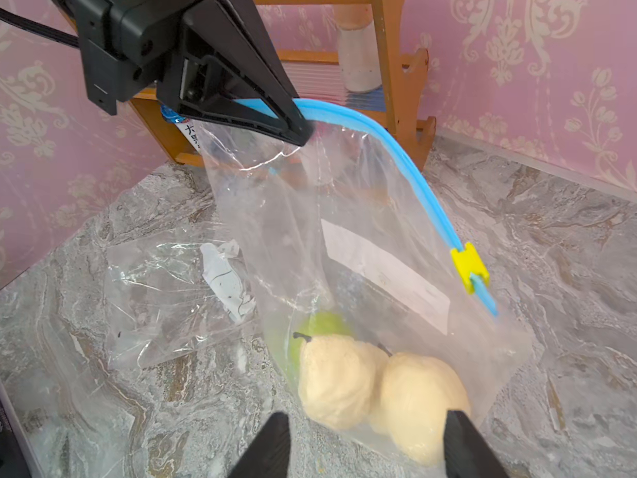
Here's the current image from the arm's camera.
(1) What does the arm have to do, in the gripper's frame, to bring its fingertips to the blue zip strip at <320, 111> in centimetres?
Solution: 2.7 left; 5.8 up; 14.4 forward
